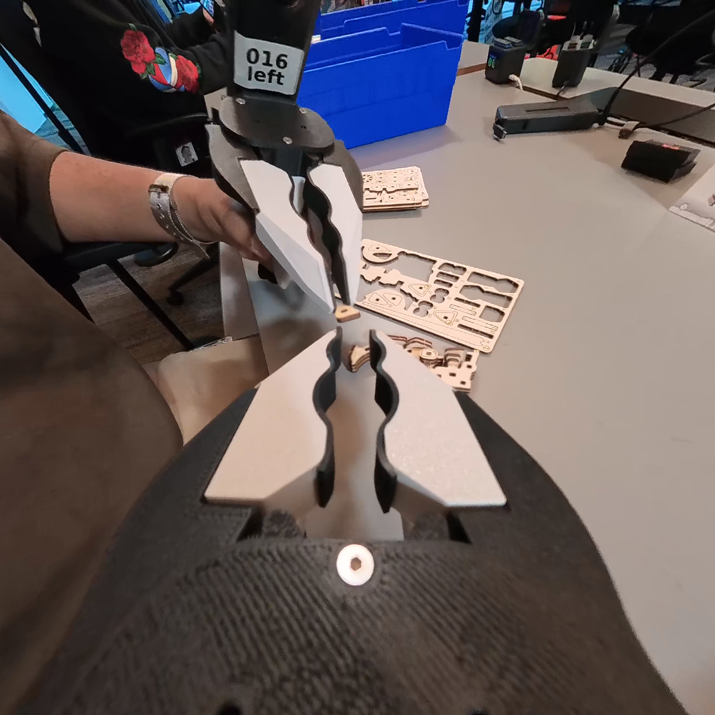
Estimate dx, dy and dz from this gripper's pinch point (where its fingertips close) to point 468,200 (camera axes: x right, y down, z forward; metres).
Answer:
(0.132, -0.172, 0.204)

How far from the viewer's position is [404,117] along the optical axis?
47.7 centimetres

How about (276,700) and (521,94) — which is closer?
(276,700)

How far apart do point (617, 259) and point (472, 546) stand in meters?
0.329

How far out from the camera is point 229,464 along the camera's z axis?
0.071m

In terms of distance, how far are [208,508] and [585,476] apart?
0.642ft

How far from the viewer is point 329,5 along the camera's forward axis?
87.6cm

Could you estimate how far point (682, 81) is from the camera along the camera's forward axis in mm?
1367

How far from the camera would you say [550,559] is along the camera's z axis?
5.4 centimetres

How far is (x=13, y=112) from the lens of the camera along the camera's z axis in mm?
3219

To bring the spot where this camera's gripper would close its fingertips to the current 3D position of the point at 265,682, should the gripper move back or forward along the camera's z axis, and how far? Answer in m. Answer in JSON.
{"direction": "back", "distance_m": 0.114}

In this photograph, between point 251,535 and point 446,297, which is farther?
point 446,297

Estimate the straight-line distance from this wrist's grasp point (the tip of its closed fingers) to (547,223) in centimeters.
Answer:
28.4

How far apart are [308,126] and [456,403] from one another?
0.210 m

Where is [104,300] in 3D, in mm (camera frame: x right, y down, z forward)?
(-1273, -286, 1510)

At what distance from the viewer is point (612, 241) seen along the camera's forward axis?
286 millimetres

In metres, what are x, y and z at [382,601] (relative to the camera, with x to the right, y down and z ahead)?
(0.004, 0.037, 0.046)

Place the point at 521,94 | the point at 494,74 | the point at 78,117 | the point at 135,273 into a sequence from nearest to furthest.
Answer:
the point at 521,94 → the point at 494,74 → the point at 78,117 → the point at 135,273

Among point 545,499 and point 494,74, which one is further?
point 494,74

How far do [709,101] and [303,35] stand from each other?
0.660m

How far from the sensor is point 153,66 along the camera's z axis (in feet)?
2.336

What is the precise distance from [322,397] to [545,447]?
155 mm

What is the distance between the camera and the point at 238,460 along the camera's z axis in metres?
0.072

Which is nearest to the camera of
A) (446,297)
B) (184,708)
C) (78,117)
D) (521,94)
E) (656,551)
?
(184,708)

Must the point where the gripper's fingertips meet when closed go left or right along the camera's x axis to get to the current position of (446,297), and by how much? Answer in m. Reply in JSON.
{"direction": "right", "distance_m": 0.078}

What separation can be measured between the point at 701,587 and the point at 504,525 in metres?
0.166

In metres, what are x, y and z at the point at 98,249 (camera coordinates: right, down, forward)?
(-0.295, -0.123, 0.343)
